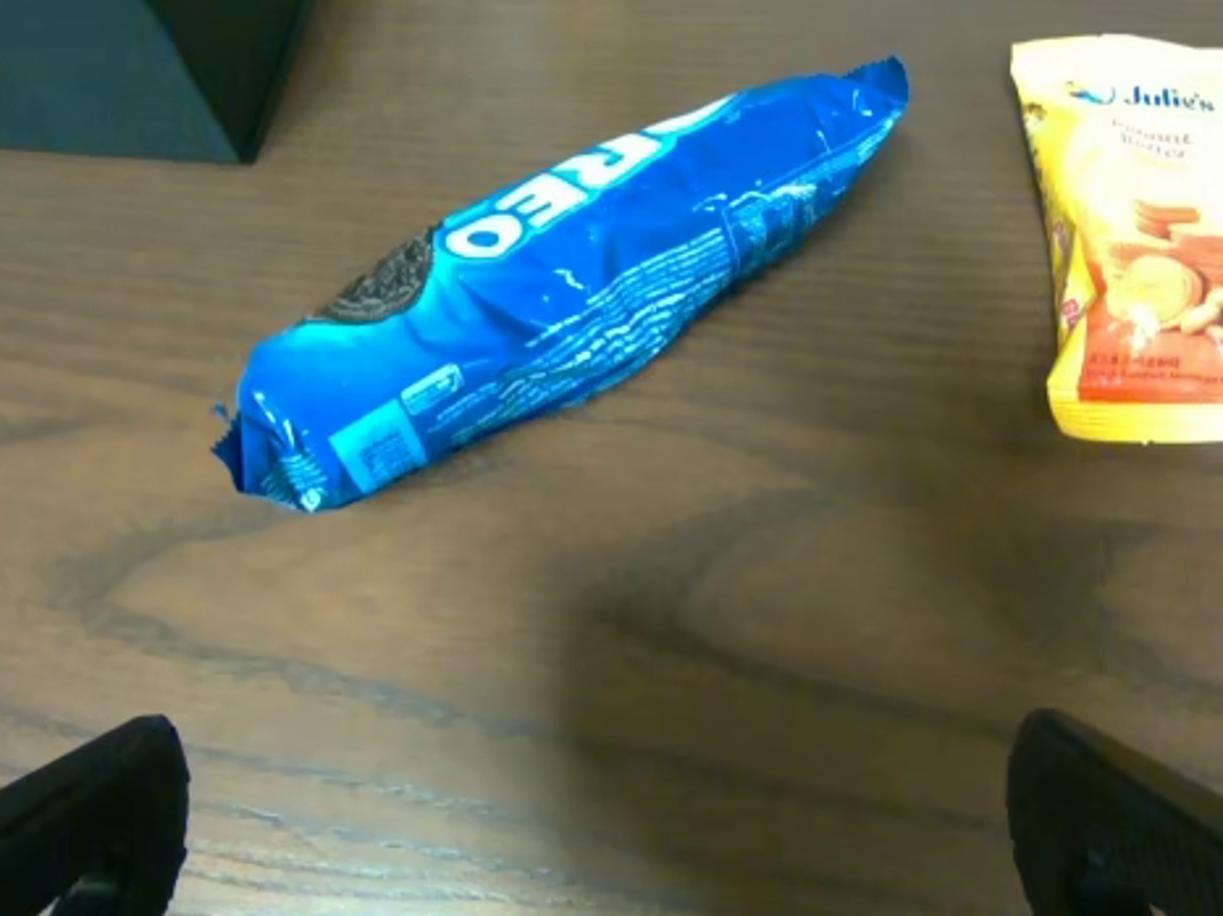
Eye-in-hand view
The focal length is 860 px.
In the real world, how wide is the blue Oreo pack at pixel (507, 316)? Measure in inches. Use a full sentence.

A grasp on the blue Oreo pack at pixel (507, 316) requires a jaw opening of about 2.1 in.

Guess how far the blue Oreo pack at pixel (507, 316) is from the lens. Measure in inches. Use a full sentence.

The estimated depth of the blue Oreo pack at pixel (507, 316) from the camera is 7.5 in.

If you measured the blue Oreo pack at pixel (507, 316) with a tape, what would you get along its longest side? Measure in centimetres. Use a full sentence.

The estimate for the length of the blue Oreo pack at pixel (507, 316) is 17.3 cm.

